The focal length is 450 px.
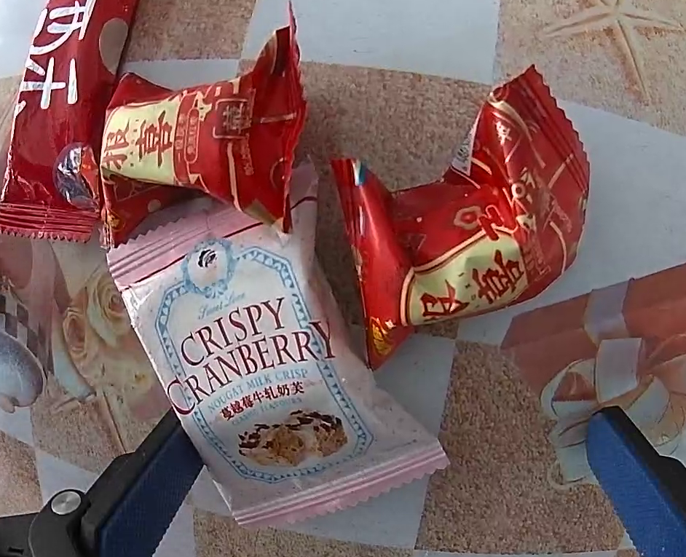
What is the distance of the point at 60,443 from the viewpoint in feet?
0.743

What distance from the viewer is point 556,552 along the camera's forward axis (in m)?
0.192

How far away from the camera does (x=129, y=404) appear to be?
216 millimetres

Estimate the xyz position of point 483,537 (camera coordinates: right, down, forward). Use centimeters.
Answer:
(7.0, 13.5, 19.7)

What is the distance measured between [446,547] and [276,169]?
198mm

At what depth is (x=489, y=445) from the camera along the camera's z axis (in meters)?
0.194

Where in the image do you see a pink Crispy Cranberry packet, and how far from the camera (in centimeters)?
[266,354], 15.1 centimeters

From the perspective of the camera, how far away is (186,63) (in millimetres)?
201

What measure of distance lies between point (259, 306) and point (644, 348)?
179 millimetres

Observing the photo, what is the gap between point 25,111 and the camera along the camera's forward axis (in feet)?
0.535

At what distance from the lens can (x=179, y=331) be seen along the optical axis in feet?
0.507

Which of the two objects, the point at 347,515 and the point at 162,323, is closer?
the point at 162,323

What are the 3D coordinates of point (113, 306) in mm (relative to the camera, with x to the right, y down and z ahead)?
(-120, 14, 213)

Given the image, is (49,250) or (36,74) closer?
(36,74)

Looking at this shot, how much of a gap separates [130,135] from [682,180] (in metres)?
0.248

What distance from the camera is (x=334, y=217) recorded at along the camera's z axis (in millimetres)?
194

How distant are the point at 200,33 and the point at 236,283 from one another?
141 millimetres
